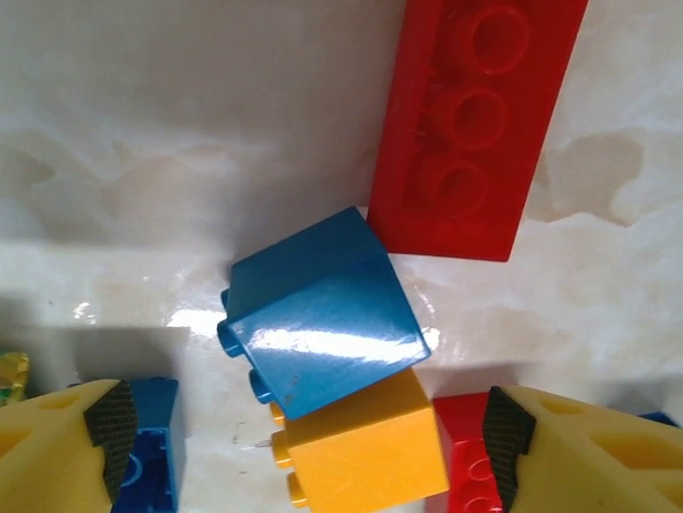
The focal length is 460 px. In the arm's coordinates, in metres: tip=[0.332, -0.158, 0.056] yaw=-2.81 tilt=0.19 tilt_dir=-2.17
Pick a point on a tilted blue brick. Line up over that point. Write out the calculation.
Tilted blue brick: at (325, 328)
Where the gripper would land: (302, 372)
Error right in the image ≈ 0.005 m
Error up in the image ≈ 0.011 m
Image right, in the arm's axes = (cos(yaw), sin(yaw)) = (cos(-2.81), sin(-2.81)) = (-0.946, -0.326)
Image up, in the arm's axes = (-sin(yaw), cos(yaw)) = (0.326, -0.946)
Move = error right × image right + error up × image up = 0.005 × (-0.946, -0.326) + 0.011 × (0.326, -0.946) = (-0.001, -0.012) m
Target = tip + move = (0.332, -0.158) + (-0.001, -0.012) = (0.331, -0.170) m
Distance to move = √((-0.001)² + (-0.012)²) = 0.012 m
Lined up before moving (within 0.02 m)? 0.012 < 0.02, so yes
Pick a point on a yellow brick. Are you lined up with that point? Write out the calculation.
Yellow brick: at (359, 448)
Where the gripper would land: (302, 372)
Error right in the image ≈ 0.015 m
Error up in the image ≈ -0.025 m
Image right, in the arm's axes = (cos(yaw), sin(yaw)) = (cos(-2.81), sin(-2.81)) = (-0.946, -0.326)
Image up, in the arm's axes = (-sin(yaw), cos(yaw)) = (0.326, -0.946)
Move = error right × image right + error up × image up = 0.015 × (-0.946, -0.326) + (-0.025) × (0.326, -0.946) = (-0.022, 0.019) m
Target = tip + move = (0.332, -0.158) + (-0.022, 0.019) = (0.310, -0.139) m
Distance to move = √((-0.022)² + 0.019²) = 0.029 m
Lined up (within 0.02 m)? 0.029 ≥ 0.02, so no
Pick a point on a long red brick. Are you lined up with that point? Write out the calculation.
Long red brick: at (474, 109)
Where the gripper would land: (302, 372)
Error right in the image ≈ 0.038 m
Error up in the image ≈ 0.057 m
Image right, in the arm's axes = (cos(yaw), sin(yaw)) = (cos(-2.81), sin(-2.81)) = (-0.946, -0.326)
Image up, in the arm's axes = (-sin(yaw), cos(yaw)) = (0.326, -0.946)
Move = error right × image right + error up × image up = 0.038 × (-0.946, -0.326) + 0.057 × (0.326, -0.946) = (-0.017, -0.066) m
Target = tip + move = (0.332, -0.158) + (-0.017, -0.066) = (0.315, -0.224) m
Distance to move = √((-0.017)² + (-0.066)²) = 0.068 m
Lined up (within 0.02 m)? 0.068 ≥ 0.02, so no
